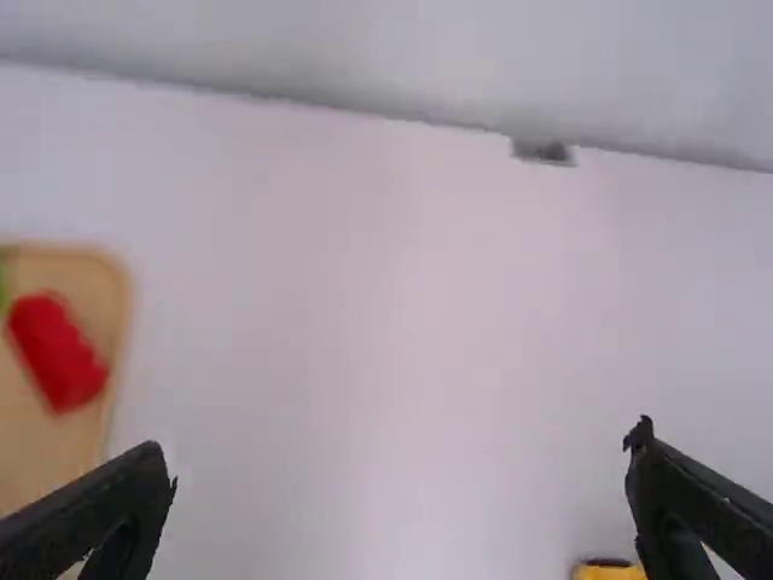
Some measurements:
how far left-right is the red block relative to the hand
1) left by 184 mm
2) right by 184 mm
1)

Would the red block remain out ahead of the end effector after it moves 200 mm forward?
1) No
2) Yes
1)

